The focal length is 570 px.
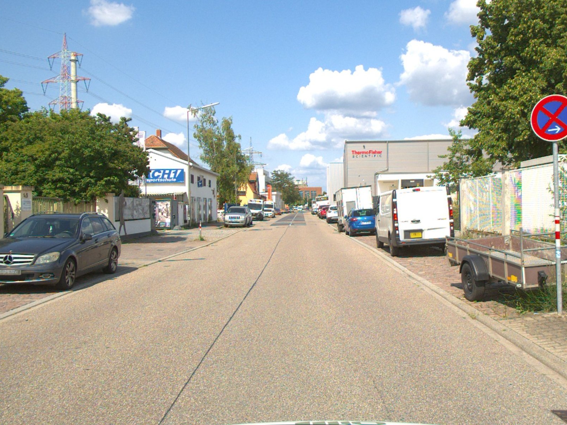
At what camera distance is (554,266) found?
7.79 metres

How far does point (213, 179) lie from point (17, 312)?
47.3 m

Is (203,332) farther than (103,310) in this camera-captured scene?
No

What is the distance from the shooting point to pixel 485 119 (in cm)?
2854

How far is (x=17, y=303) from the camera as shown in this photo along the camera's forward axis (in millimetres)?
10054

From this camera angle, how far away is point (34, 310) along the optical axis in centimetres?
922

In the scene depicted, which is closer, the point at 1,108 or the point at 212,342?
the point at 212,342

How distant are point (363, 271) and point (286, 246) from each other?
9.51m

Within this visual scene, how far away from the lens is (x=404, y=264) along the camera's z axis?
15.0m

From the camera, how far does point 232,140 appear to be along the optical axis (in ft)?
252

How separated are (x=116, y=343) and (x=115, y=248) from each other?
321 inches

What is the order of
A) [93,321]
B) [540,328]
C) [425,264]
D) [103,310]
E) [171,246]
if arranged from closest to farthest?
[540,328], [93,321], [103,310], [425,264], [171,246]

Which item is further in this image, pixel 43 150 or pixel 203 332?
pixel 43 150

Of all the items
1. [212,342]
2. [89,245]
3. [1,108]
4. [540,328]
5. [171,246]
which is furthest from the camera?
[1,108]

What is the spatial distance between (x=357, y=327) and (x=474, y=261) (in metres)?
2.18

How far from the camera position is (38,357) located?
6.25 metres

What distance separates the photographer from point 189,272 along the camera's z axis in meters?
14.0

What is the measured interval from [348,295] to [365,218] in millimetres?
20300

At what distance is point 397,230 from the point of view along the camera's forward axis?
55.1 ft

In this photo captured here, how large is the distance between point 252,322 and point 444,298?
3.83 metres

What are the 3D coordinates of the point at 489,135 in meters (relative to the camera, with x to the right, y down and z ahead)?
(10.39, -3.72, 28.39)

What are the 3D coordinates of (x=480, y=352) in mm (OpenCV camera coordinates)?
(2130, 1446, 6105)

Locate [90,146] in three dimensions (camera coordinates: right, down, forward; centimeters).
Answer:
(-813, -267, 2458)
